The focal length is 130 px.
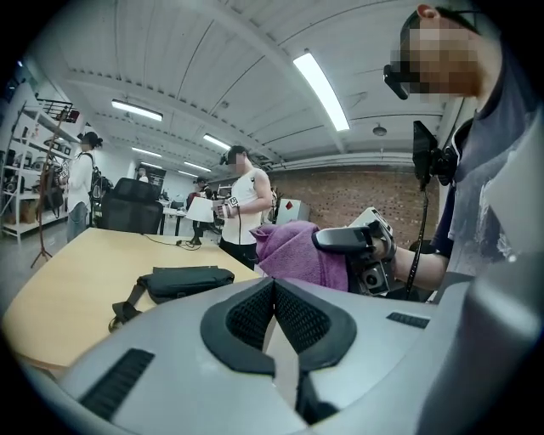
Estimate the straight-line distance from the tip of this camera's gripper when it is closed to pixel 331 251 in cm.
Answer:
7.7

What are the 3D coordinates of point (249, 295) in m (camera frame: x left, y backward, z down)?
(0.015, -0.078, 0.054)

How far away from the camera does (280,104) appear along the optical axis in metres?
1.732

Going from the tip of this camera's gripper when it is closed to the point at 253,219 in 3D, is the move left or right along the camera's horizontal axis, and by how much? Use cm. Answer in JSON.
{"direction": "left", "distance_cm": 14.0}

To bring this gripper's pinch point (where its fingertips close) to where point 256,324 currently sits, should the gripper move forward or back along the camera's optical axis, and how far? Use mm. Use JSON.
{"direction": "back", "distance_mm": 32}

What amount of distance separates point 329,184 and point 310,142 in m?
1.085

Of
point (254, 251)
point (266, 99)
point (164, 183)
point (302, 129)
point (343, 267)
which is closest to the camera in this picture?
point (343, 267)

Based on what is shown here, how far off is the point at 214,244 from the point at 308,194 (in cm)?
270.3

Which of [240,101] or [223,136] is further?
[223,136]

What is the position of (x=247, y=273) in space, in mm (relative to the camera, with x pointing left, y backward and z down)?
(131, -666, 322)

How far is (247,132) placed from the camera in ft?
8.944

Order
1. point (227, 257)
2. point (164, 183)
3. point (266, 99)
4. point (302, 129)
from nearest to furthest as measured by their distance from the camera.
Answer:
1. point (227, 257)
2. point (266, 99)
3. point (302, 129)
4. point (164, 183)

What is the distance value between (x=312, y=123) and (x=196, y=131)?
2953mm

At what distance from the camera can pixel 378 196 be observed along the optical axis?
2.098m

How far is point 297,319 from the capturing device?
2.94 inches

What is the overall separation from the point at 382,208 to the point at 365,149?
53.34 inches

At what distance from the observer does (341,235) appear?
156mm

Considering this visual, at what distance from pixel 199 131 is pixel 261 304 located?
4.085 m

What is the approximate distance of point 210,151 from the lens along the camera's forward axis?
401.9 cm

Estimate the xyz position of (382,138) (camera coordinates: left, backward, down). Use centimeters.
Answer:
(-209.2, -176.3, -147.5)

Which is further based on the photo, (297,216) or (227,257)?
(297,216)

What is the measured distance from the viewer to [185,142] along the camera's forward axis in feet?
11.050

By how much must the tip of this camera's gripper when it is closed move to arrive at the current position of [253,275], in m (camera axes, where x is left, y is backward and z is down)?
(0.106, -0.555, 0.278)

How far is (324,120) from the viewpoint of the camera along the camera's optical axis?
166.1 centimetres

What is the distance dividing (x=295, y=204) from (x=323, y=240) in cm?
263.4

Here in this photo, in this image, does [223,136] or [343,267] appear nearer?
[343,267]

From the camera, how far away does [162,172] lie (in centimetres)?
443.8
